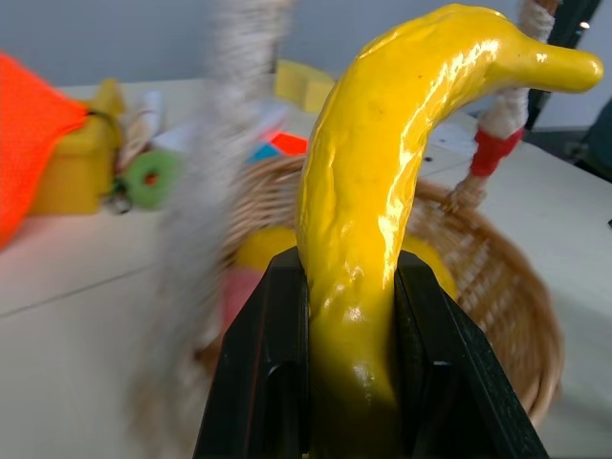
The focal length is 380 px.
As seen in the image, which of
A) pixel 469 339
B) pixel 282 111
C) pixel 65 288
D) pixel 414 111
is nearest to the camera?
pixel 469 339

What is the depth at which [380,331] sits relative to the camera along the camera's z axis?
6.8 centimetres

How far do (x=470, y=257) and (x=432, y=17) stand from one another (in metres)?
0.18

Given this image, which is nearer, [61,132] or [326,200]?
[326,200]

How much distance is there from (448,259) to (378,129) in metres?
0.19

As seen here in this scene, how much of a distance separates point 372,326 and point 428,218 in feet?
0.67

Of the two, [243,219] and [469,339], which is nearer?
[469,339]

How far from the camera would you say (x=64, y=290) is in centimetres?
26.0

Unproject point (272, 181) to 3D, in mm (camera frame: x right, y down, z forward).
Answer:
(-24, -34, 254)

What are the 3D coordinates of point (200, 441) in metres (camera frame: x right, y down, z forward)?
(-0.015, 0.029, 0.051)

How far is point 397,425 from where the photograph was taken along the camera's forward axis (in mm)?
64

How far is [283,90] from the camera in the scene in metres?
0.59

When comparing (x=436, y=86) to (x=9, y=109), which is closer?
(x=436, y=86)

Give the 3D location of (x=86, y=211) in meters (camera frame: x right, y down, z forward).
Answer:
(-0.188, -0.017, 0.319)

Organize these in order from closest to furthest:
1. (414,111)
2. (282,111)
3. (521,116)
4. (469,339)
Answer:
1. (469,339)
2. (414,111)
3. (521,116)
4. (282,111)

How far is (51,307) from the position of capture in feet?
0.81

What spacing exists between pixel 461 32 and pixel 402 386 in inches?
3.32

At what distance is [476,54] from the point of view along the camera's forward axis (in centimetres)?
9.4

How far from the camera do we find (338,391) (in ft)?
0.21

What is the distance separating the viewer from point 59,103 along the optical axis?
28.9 cm

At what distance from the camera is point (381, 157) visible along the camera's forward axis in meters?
0.08

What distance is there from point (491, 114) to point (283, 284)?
0.18m

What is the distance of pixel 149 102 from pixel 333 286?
41.8 centimetres
